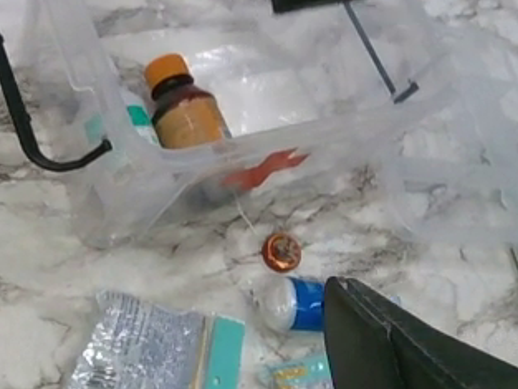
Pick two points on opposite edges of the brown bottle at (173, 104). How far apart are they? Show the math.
Physical size ≈ 3.4 cm
Opposite edges: (155, 111), (206, 92)
Apparent size = √((206 − 155)² + (111 − 92)²) = 54 px
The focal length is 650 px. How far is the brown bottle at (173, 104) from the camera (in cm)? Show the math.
Depth = focal length × physical size / apparent size = 650 × 3.4 / 54 = 40.9 cm
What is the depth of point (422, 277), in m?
0.463
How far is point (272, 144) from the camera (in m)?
0.314
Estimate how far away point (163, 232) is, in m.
0.407
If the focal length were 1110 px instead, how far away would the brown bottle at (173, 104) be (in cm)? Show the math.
Depth = focal length × physical size / apparent size = 1110 × 3.4 / 54 = 69.9 cm
